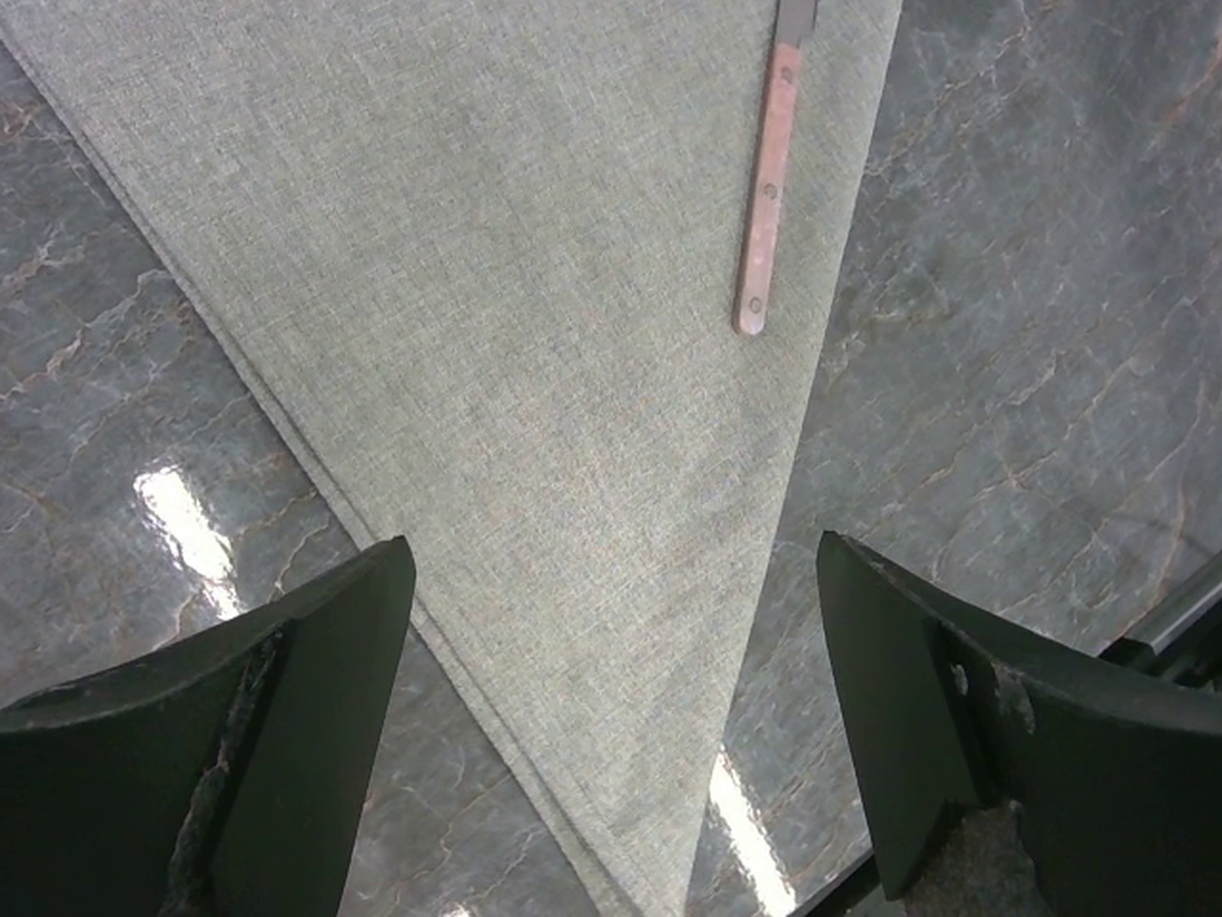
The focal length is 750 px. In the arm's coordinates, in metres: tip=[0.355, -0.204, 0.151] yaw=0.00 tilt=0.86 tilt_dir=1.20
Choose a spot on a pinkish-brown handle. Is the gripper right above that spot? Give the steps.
Pinkish-brown handle: pixel (787, 58)
Spot straight below the gripper: (473, 480)
Gap right in the image ~ 0.129 m
Gap up in the image ~ 0.167 m
Image right, in the arm's axes = (cos(yaw), sin(yaw)) = (cos(0.00), sin(0.00)) = (1.000, 0.000)
Image up, in the arm's axes = (-sin(yaw), cos(yaw)) = (0.000, 1.000)
Move = gap right * image right + gap up * image up = 0.129 * (1.000, 0.000) + 0.167 * (0.000, 1.000) = (0.129, 0.167) m
New position = tip + move = (0.355, -0.204) + (0.129, 0.167) = (0.484, -0.037) m
Distance to move = sqrt(0.129**2 + 0.167**2) = 0.211 m
Lined up (within 0.02 m)? 0.211 >= 0.02, so no
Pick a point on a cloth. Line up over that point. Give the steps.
Cloth: pixel (447, 220)
Spot straight below the gripper: (473, 480)
Gap right in the image ~ -0.008 m
Gap up in the image ~ 0.092 m
Image right, in the arm's axes = (cos(yaw), sin(yaw)) = (cos(0.00), sin(0.00)) = (1.000, 0.000)
Image up, in the arm's axes = (-sin(yaw), cos(yaw)) = (0.000, 1.000)
Move = gap right * image right + gap up * image up = -0.008 * (1.000, 0.000) + 0.092 * (0.000, 1.000) = (-0.008, 0.092) m
New position = tip + move = (0.355, -0.204) + (-0.008, 0.092) = (0.347, -0.112) m
Distance to move = sqrt((-0.008)**2 + 0.092**2) = 0.092 m
Already lined up (within 0.02 m)? 0.092 >= 0.02, so no
